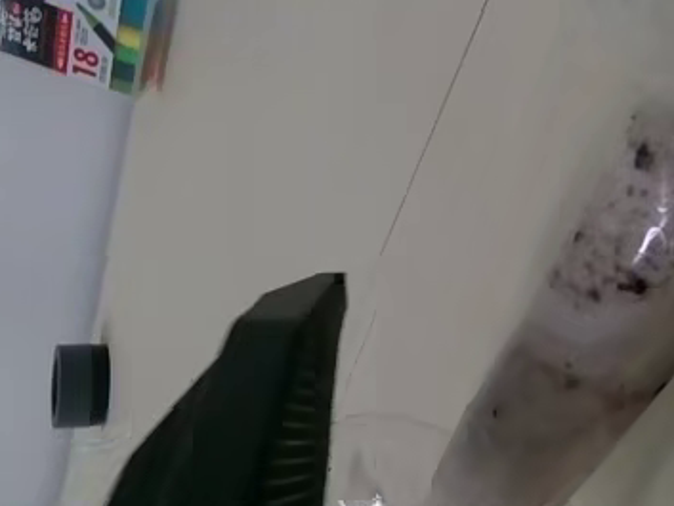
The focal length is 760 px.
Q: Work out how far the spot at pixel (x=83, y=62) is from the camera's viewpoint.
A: 51.8 centimeters
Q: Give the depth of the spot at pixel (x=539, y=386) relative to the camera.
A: 9.1 centimeters
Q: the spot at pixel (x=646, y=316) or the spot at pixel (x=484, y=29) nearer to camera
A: The spot at pixel (x=646, y=316)
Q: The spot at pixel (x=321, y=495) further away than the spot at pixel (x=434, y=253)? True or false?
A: False
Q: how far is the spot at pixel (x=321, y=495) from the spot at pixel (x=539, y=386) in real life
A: 2.9 centimeters
